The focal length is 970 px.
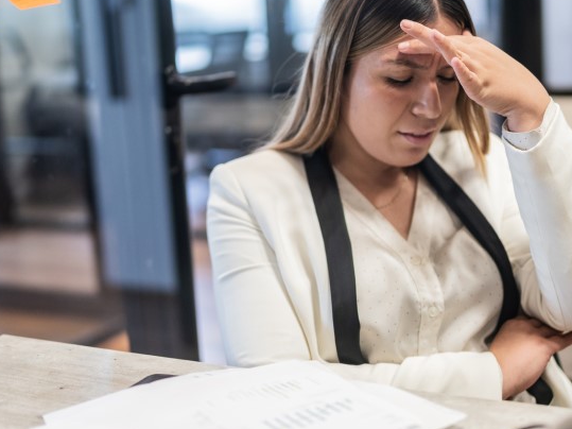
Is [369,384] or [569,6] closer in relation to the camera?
[369,384]

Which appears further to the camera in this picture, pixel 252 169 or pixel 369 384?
pixel 252 169

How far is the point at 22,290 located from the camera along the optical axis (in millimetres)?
3511

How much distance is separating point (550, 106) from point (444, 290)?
0.32 m

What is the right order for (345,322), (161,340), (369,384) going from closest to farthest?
1. (369,384)
2. (345,322)
3. (161,340)

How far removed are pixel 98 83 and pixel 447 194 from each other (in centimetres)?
200

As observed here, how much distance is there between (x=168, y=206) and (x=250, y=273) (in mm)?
1725

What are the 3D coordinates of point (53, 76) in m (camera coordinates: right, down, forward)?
(-0.79, -0.47, 3.39)

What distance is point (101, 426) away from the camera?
0.94m

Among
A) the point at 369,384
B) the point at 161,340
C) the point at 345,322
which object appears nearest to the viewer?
the point at 369,384

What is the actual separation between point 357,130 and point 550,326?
1.33 feet

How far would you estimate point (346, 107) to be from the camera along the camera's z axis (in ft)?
4.84

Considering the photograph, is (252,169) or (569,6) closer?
(252,169)

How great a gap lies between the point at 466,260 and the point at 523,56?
2.29 metres

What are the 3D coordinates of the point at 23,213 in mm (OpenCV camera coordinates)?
(-977, -1, 3708)

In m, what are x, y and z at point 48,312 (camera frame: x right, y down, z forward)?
(-0.83, 0.34, 3.45)

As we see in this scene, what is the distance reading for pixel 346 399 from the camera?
968 mm

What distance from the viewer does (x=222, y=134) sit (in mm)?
3727

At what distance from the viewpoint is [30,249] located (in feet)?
12.5

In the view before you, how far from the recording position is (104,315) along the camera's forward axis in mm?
3460

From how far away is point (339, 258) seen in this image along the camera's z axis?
1.36 meters

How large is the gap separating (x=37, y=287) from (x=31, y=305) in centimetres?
10

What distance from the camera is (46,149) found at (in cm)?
338
